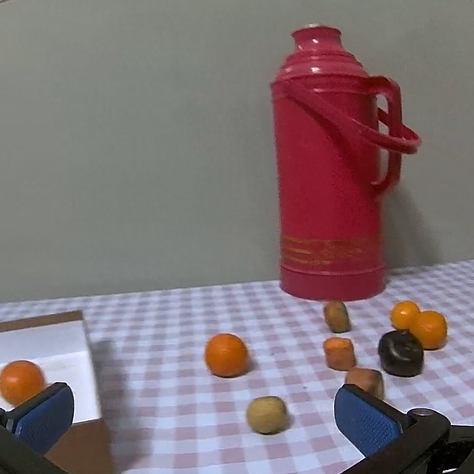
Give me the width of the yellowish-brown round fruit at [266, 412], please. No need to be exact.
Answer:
3 centimeters.
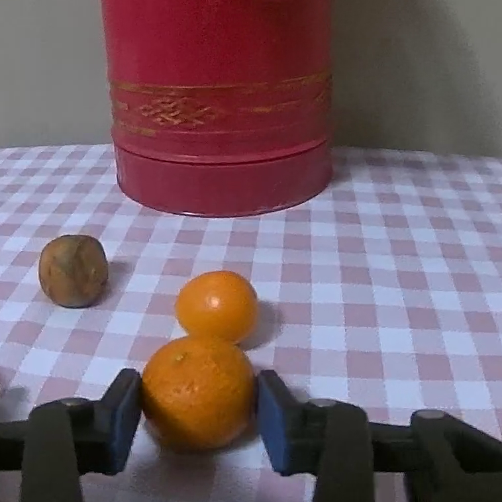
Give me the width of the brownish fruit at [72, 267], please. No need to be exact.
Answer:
3 centimeters.
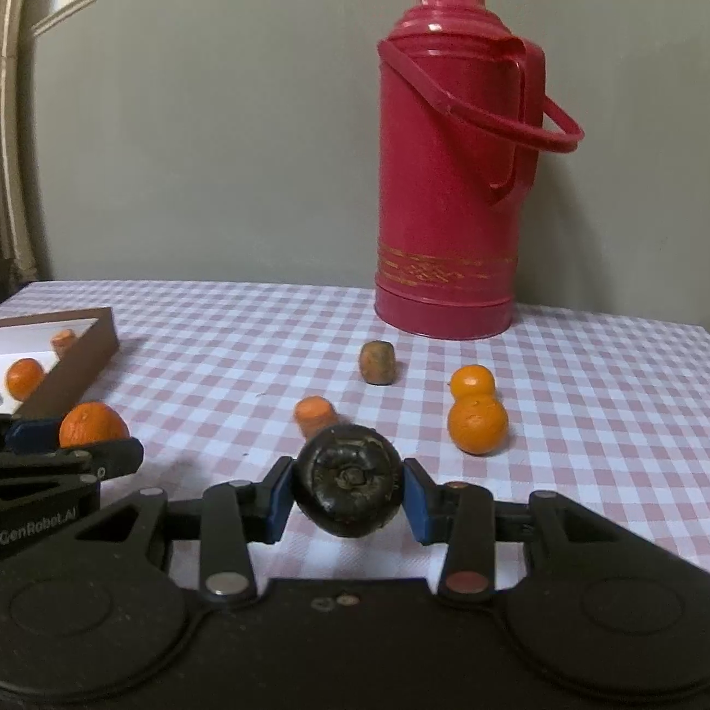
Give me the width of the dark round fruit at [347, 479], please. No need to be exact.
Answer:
4 centimeters.
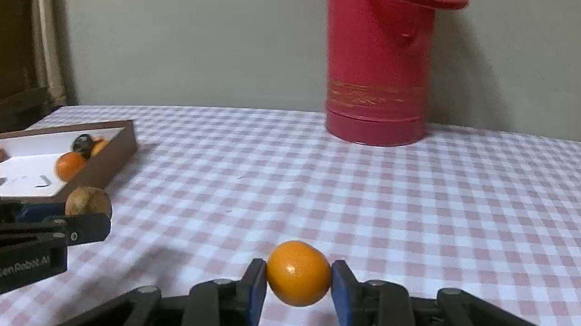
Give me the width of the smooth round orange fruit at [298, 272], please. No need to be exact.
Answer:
3 centimeters.
